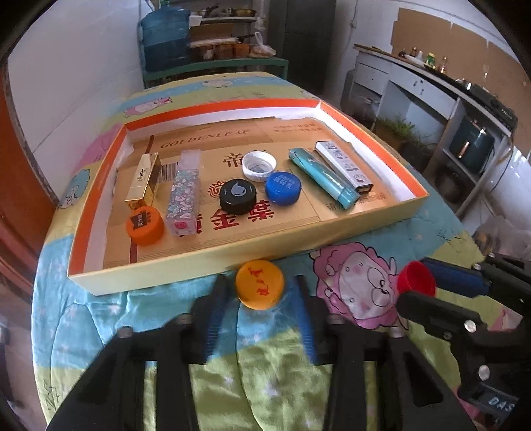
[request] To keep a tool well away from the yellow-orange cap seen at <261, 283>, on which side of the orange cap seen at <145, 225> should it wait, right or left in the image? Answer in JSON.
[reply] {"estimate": "left"}
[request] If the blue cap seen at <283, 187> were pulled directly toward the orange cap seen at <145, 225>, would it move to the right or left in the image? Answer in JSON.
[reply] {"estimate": "left"}
